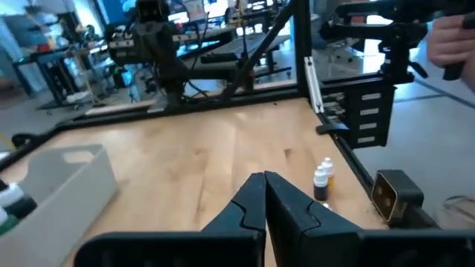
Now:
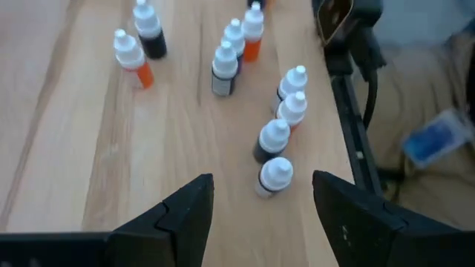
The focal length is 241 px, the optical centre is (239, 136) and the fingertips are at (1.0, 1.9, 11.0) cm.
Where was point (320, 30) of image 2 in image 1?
[379, 210]
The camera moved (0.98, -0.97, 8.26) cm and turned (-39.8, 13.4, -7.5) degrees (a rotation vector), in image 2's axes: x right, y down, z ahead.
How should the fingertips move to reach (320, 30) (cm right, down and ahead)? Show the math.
In image 1: (379, 210)
Lens distortion: small, but the point shifts too little to triangulate reliably
Depth by eye: about 21.3 cm
Right of the camera = (x - centre x) * depth / focal length = (320 - 239) * 21.3 / 241 = 7.2 cm
Down from the camera = (y - centre y) * depth / focal length = (30 - 136) * 21.3 / 241 = -9.4 cm
From the fingertips = (right, down, depth) - fingertips = (7.2, -9.4, 21.3) - (1.0, 1.9, 11.0) = (6.2, -11.3, 10.3) cm
Between the fingers? no
